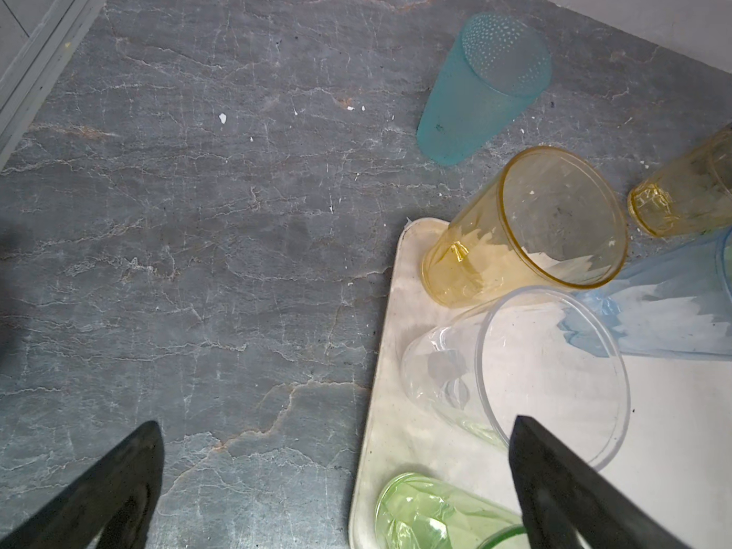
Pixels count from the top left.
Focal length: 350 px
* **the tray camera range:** 0.322 m
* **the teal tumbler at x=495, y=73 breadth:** 0.071 m
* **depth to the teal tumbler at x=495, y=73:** 0.269 m
